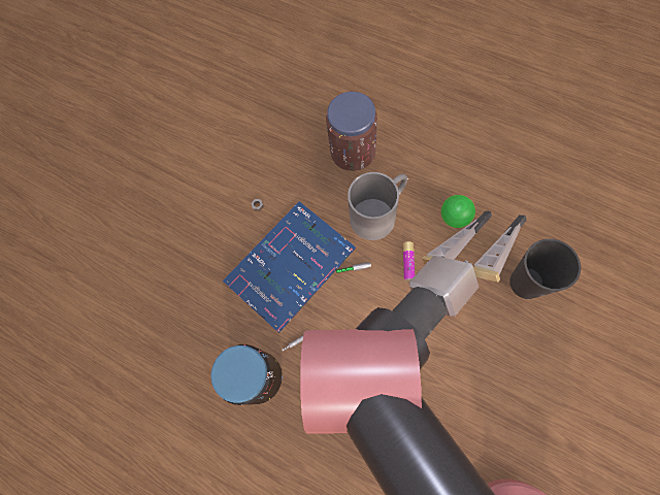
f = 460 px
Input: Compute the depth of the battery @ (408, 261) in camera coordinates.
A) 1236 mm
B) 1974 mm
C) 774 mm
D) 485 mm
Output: C) 774 mm
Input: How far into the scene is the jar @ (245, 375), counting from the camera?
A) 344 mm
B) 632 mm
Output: B) 632 mm
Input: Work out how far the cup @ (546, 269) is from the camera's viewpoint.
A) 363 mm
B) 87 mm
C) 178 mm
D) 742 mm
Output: D) 742 mm
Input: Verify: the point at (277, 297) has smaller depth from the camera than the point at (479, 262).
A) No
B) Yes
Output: A) No
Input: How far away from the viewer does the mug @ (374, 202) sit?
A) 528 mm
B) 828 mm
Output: B) 828 mm
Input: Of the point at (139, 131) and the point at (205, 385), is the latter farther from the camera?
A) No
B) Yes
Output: A) No
